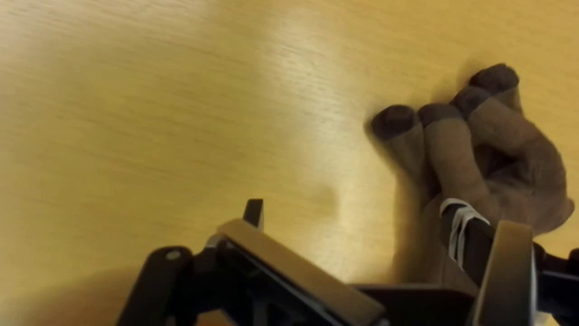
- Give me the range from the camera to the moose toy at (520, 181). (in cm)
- 22.9 centimetres.
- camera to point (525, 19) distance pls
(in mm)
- 272 millimetres.
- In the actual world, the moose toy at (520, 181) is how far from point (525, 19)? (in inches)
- 5.6 inches.
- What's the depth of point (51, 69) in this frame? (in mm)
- 220 millimetres.
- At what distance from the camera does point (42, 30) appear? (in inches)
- 8.7 inches.
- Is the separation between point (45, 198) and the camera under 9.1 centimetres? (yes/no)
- No.
